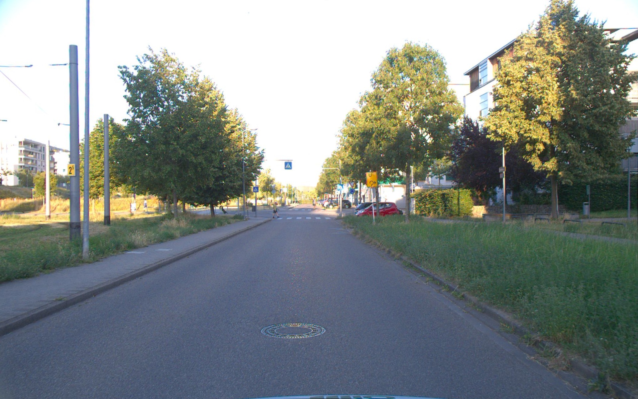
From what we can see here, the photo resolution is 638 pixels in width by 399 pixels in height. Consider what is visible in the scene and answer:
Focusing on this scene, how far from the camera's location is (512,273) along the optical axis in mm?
7890

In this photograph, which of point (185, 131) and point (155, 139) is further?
point (185, 131)

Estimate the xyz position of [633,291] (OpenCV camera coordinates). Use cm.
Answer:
(321, 94, 558)

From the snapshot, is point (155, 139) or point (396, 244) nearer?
point (396, 244)

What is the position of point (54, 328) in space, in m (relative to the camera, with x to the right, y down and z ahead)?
(-3.44, 1.60, 6.84)

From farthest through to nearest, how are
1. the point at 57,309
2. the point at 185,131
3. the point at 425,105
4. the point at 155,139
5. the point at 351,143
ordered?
the point at 351,143
the point at 185,131
the point at 155,139
the point at 425,105
the point at 57,309

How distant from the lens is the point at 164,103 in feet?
87.1

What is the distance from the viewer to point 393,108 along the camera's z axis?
2481 cm

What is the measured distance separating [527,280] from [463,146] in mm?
33373

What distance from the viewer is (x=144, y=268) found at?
40.2 ft

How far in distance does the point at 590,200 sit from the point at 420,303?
34.9 m

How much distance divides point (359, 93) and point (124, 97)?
12.4 metres

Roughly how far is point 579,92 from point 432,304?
66.2ft

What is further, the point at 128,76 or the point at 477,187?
the point at 477,187

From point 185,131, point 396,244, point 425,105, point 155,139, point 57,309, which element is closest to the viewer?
point 57,309

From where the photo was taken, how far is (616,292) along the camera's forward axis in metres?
5.27

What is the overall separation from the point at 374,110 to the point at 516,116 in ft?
26.7

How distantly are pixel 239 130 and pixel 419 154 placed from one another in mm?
22972

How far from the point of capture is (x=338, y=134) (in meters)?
38.4

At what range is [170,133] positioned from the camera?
25.9 meters

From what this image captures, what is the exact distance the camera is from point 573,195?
38572mm

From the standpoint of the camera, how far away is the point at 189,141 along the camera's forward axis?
26.4 meters

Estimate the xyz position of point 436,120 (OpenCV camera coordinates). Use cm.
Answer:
(537, -343, 2569)
